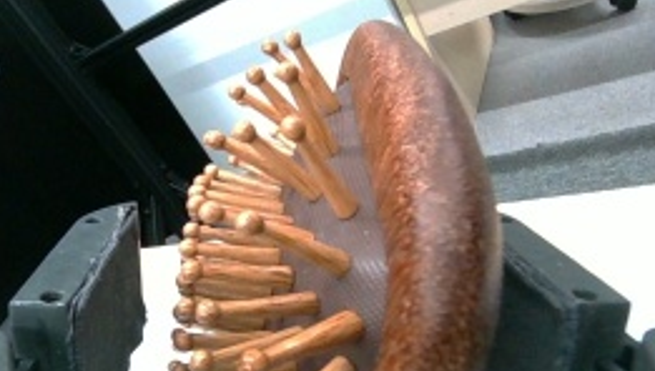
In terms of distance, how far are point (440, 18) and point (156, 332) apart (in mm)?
1103

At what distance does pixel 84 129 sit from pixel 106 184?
0.164 meters

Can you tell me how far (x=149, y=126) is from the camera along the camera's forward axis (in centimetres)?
142.0

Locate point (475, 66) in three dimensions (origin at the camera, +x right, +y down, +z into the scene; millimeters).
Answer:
(413, -339, 1651)

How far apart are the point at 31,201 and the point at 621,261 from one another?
4.429 ft

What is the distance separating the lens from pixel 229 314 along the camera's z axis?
0.071 meters

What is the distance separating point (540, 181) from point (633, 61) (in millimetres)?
428

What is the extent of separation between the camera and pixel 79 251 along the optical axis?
8.2 centimetres

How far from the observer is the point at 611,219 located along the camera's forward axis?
0.333m

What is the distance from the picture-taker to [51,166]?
1.347 meters

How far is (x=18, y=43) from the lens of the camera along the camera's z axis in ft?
4.153

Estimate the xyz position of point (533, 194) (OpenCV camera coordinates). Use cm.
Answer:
(44.4, 2.1, 127.9)

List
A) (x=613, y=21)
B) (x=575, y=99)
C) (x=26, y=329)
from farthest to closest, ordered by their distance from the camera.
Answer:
(x=613, y=21) > (x=575, y=99) > (x=26, y=329)

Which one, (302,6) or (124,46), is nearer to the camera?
(124,46)

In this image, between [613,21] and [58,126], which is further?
[613,21]

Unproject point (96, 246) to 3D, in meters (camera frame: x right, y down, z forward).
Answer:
(-0.038, 0.010, 0.085)

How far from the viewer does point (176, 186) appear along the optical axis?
1.493 meters

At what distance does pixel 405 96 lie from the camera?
0.071 m

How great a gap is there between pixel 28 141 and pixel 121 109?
0.824 feet

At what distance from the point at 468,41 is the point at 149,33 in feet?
2.956

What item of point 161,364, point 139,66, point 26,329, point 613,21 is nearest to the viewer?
point 26,329

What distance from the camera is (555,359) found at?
79 millimetres

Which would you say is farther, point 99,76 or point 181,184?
point 181,184
